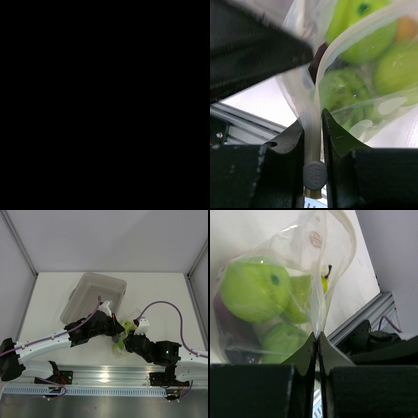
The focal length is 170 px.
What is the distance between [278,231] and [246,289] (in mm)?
212

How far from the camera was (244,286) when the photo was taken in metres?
0.214

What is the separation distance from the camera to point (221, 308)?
11.36 inches

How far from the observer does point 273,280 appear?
0.219 meters

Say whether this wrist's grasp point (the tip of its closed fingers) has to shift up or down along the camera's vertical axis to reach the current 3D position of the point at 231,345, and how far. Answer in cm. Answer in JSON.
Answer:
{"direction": "down", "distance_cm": 3.6}

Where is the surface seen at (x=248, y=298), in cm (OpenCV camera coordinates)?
(-8.4, -1.9, 21.6)

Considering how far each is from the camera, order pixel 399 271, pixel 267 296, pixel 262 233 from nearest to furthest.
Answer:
1. pixel 267 296
2. pixel 262 233
3. pixel 399 271

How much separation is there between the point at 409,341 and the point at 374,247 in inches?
21.57

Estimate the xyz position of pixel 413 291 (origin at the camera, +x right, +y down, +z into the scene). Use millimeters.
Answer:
(363, -83, 606)

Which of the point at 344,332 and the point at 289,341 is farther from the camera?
the point at 344,332

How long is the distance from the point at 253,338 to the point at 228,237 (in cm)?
18.3

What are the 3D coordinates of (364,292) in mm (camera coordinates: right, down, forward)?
(166, -71, 556)

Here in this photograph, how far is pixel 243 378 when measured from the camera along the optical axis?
0.034 metres

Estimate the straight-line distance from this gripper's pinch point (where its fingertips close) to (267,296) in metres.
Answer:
0.100

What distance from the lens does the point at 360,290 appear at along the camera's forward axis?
54.6 cm

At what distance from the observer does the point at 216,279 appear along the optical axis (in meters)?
0.287

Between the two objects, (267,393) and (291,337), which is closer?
(267,393)

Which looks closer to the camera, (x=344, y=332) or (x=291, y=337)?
(x=291, y=337)

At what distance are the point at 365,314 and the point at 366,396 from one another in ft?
1.781

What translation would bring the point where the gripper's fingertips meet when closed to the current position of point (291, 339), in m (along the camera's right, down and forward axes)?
(-0.035, 0.018, 0.094)

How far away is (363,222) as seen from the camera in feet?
1.994

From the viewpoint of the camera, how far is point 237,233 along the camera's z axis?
314 mm

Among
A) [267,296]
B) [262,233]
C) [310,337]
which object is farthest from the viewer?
[262,233]

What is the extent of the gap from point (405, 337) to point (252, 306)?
0.662 metres

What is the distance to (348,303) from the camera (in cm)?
50.1

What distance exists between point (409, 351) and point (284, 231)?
34.5cm

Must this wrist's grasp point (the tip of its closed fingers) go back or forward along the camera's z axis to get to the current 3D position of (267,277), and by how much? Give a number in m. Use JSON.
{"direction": "forward", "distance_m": 0.069}
